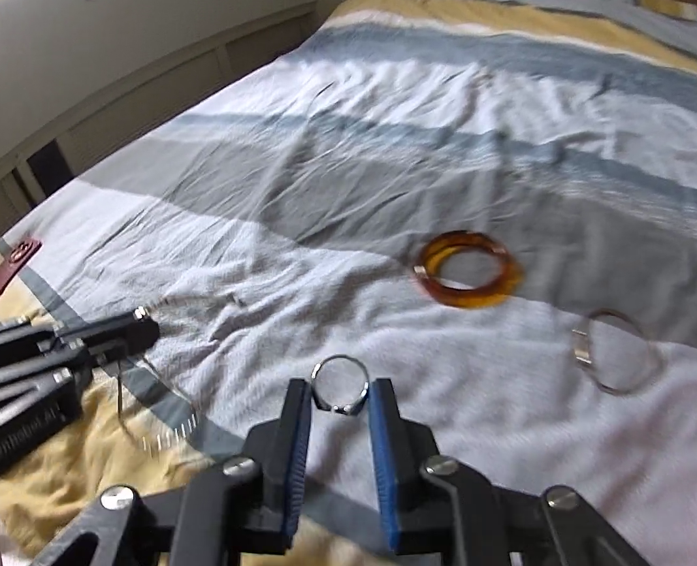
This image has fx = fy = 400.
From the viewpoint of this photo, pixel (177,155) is 58.7 centimeters away.
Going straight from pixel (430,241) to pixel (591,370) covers 17.0 centimeters.
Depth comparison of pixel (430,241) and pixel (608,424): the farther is pixel (430,241).
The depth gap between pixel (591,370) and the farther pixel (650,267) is 4.7 centimeters.
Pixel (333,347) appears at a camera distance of 27.5 centimeters.
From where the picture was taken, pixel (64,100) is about 96.3 centimeters away.
